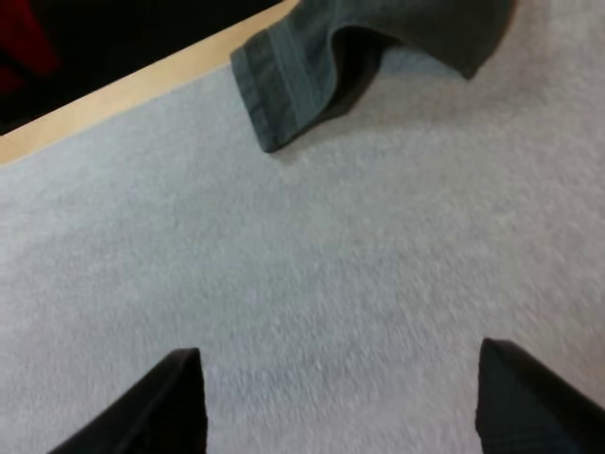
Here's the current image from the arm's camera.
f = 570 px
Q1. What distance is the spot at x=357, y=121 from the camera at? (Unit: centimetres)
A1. 44 cm.

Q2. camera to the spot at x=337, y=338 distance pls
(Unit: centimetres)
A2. 38 cm.

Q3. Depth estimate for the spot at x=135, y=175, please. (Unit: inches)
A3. 20 in.

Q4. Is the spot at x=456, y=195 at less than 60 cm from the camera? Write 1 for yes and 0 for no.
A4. 1

